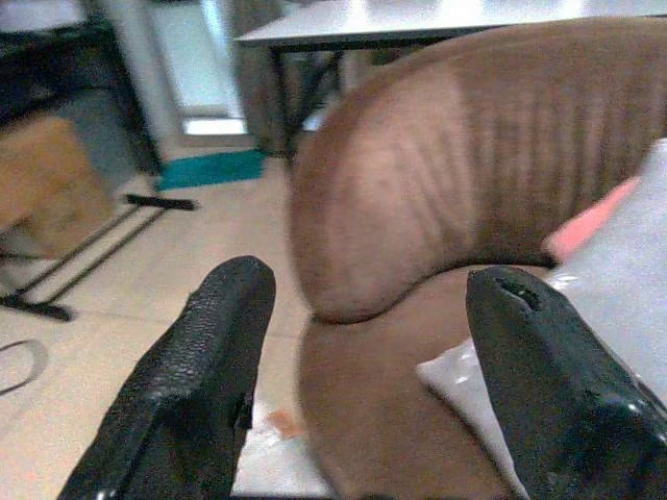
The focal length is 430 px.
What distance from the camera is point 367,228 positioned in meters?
0.59

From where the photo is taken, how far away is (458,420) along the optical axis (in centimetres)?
49.9

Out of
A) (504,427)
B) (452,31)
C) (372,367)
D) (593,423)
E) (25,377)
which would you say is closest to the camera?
(593,423)

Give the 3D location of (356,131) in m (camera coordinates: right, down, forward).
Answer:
(0.024, -0.166, 0.603)

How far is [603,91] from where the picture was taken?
62.8cm

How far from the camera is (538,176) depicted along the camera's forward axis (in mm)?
653

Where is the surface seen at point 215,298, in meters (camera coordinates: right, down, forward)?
(-0.022, 0.009, 0.075)

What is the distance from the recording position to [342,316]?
0.63 meters

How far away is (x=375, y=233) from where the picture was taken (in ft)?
1.95

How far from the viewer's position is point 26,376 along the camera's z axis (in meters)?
1.09

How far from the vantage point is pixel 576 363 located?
64 millimetres

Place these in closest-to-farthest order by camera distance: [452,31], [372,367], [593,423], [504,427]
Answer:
[593,423] → [504,427] → [372,367] → [452,31]

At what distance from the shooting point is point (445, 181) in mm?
650

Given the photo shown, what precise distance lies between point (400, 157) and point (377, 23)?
0.42 meters

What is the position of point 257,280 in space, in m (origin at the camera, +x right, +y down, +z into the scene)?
(-0.017, 0.007, 0.089)

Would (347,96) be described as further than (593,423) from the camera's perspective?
Yes

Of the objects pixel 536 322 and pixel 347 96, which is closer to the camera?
pixel 536 322

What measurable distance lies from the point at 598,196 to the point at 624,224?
0.23 metres

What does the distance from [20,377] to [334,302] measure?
0.98m

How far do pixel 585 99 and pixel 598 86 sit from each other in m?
0.03

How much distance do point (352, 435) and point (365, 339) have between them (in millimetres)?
146

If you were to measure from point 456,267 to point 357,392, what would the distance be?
0.29 meters

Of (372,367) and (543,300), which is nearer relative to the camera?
(543,300)
